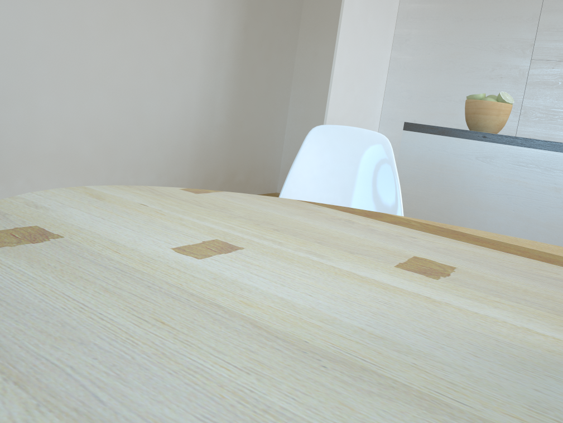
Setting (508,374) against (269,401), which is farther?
(508,374)

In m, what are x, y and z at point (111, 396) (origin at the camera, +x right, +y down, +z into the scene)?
(-0.11, 0.12, 0.32)

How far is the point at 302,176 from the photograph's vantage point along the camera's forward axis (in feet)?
5.04

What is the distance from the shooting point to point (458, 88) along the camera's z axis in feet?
12.8

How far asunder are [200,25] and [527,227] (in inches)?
123

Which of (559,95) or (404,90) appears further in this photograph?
(404,90)

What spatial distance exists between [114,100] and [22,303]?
11.3 feet

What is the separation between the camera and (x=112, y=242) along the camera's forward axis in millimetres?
621

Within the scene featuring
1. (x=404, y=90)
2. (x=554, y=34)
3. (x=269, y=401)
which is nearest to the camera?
(x=269, y=401)

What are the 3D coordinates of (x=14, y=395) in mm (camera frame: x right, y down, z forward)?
(-160, 110, 303)

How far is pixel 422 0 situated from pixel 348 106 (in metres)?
1.17

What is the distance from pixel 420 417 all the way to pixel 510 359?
0.16 metres

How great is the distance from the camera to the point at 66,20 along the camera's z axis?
3134 mm

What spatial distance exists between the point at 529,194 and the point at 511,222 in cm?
14

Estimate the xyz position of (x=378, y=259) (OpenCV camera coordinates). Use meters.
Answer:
(0.14, 0.07, 0.71)

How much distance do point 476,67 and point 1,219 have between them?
385 cm

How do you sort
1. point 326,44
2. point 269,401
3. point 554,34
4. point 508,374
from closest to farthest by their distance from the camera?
point 269,401 < point 508,374 < point 554,34 < point 326,44

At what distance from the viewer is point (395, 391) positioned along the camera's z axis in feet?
1.21

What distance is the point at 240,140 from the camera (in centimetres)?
491

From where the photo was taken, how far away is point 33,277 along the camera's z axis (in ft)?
1.57

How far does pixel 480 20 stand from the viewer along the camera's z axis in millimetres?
3749

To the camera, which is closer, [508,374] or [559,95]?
[508,374]

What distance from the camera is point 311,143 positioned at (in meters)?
1.55
